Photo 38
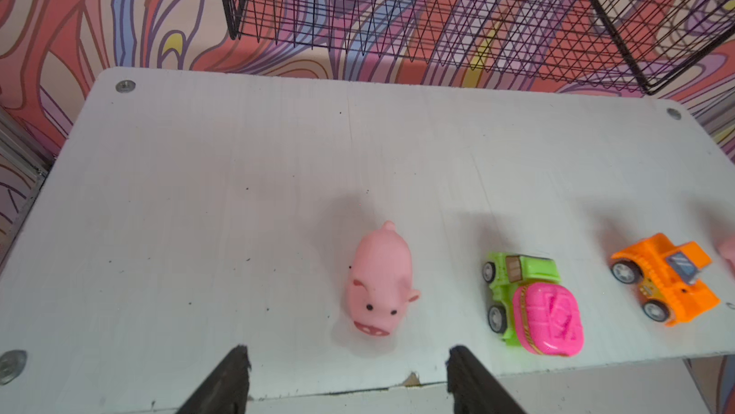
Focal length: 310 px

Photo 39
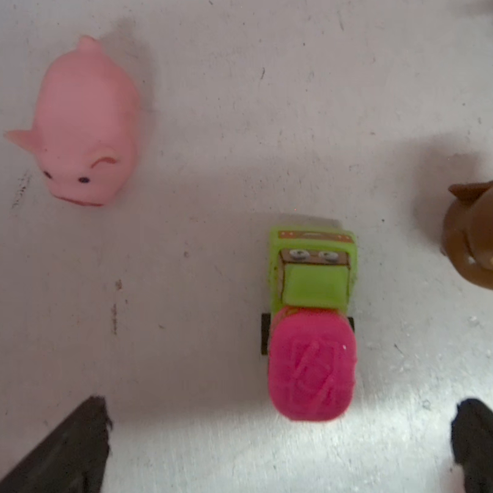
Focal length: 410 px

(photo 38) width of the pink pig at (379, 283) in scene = 33 millimeters
